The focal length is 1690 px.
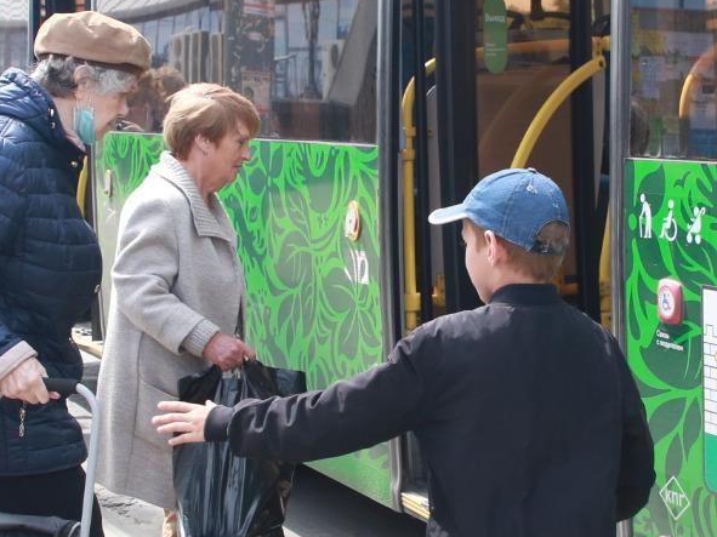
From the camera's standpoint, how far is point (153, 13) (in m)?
8.18

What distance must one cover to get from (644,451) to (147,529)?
12.8 ft

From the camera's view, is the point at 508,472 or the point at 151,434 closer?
the point at 508,472

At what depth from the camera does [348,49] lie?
6.02 m

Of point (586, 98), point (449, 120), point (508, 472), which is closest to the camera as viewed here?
point (508, 472)

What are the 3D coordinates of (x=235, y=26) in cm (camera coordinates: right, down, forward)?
(-51, -100, 703)

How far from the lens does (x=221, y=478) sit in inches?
172

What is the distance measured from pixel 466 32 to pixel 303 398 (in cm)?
267

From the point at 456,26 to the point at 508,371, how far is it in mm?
2766

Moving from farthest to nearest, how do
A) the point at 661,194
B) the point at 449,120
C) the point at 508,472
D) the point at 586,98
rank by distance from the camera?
the point at 586,98 > the point at 449,120 > the point at 661,194 > the point at 508,472

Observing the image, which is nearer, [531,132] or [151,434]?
[151,434]

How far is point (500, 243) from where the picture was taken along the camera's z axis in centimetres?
324

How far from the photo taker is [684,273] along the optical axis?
4.18 m

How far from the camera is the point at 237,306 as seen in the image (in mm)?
4824

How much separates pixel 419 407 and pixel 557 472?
282 millimetres

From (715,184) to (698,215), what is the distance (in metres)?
0.09

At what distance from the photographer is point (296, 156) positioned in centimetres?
648

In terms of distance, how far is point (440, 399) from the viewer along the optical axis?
321 centimetres

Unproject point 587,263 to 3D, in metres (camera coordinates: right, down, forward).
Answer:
(0.84, -0.01, 6.41)

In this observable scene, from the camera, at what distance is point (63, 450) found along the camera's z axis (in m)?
3.85

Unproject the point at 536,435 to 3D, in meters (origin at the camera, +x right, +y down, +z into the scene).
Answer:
(0.33, 0.31, 3.17)

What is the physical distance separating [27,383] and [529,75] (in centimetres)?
334

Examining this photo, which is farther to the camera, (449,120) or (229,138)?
(449,120)
